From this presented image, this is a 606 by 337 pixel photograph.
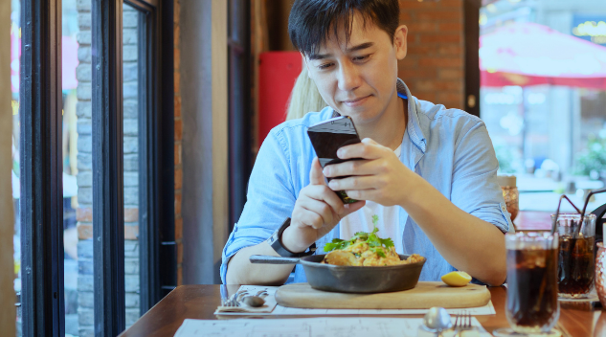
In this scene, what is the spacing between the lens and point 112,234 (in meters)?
1.92

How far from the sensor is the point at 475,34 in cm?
508

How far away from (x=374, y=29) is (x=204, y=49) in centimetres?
126

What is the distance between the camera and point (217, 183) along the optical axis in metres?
2.61

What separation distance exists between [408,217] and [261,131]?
7.62 ft

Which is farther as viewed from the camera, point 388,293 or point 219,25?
point 219,25

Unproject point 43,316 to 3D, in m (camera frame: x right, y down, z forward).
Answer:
(-0.58, 0.33, 1.48)

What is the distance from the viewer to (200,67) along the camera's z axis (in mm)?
2520

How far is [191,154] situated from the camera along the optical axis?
254 cm

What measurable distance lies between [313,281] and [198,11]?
1637 mm

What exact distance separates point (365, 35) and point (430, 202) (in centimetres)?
40

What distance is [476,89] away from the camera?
5.08 meters

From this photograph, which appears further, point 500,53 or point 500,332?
point 500,53

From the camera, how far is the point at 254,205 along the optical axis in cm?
149

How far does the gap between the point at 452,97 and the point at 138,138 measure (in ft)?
10.4

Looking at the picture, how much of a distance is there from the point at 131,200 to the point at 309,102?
68 cm

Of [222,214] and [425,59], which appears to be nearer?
[222,214]

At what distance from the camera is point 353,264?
1100 millimetres

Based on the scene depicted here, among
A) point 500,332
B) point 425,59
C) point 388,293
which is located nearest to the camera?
point 500,332

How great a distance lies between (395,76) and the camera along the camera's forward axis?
151 cm

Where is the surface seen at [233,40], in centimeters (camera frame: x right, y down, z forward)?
(-35, -63, 329)

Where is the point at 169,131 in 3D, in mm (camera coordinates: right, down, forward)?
(-480, -133, 2390)

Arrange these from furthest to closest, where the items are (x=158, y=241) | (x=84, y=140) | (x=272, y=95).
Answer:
(x=272, y=95)
(x=158, y=241)
(x=84, y=140)
